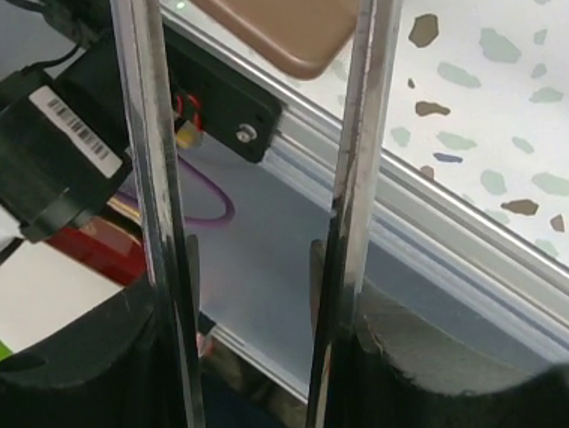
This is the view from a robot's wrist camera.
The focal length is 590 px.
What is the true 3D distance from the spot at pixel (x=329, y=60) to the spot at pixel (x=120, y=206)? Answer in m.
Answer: I get 0.351 m.
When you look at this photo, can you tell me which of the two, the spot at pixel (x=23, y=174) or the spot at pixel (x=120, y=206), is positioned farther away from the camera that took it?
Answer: Looks like the spot at pixel (x=120, y=206).
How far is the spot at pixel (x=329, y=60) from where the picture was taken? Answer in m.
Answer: Maybe 0.308 m.
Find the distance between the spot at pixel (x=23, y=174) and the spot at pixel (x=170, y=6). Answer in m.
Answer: Looks like 0.134 m.
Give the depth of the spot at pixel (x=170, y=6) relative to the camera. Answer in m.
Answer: The camera is 0.351 m from the spot at pixel (x=170, y=6).
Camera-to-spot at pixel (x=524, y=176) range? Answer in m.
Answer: Its depth is about 0.299 m.
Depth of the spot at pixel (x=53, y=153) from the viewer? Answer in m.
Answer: I'd say 0.308 m.
